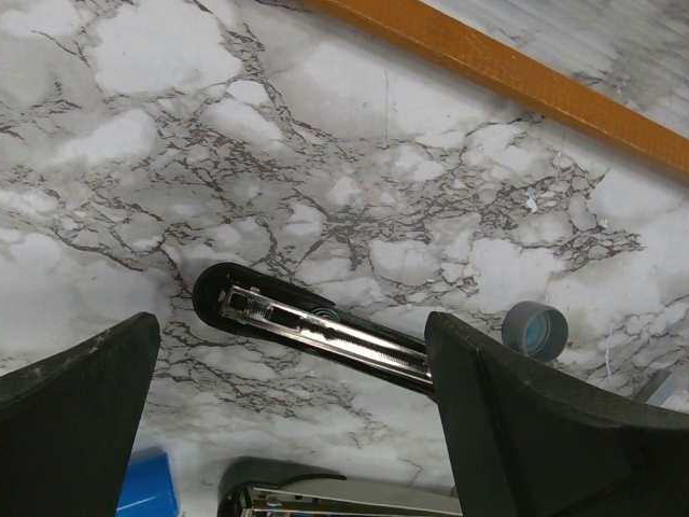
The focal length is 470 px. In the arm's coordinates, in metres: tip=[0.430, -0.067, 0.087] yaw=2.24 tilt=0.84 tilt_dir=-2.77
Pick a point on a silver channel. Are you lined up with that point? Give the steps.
Silver channel: pixel (408, 366)
Spot straight below the gripper: (263, 301)
Offset right in the picture ~ 0.069 m
Offset up in the picture ~ -0.034 m
Picture right, in the arm's axes = (cos(yaw), sin(yaw)) = (cos(2.24), sin(2.24)) = (-0.620, 0.784)
Picture up, in the arm's axes = (-sin(yaw), cos(yaw)) = (-0.784, -0.620)
Move = offset right * picture right + offset up * picture up = 0.069 * (-0.620, 0.784) + (-0.034) * (-0.784, -0.620) = (-0.016, 0.075) m
Goal = tip + move = (0.430, -0.067) + (-0.016, 0.075) = (0.414, 0.008) m
Distance to move = sqrt((-0.016)**2 + 0.075**2) = 0.077 m
Lined up (within 0.02 m)? 0.077 >= 0.02, so no
